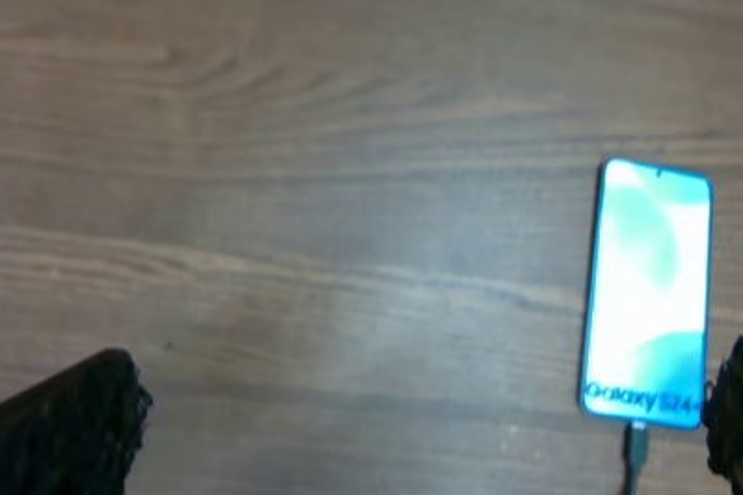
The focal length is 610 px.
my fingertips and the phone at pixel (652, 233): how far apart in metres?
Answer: 0.318 meters
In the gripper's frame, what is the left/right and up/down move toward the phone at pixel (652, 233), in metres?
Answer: 0.136 meters to the right and 0.131 meters down
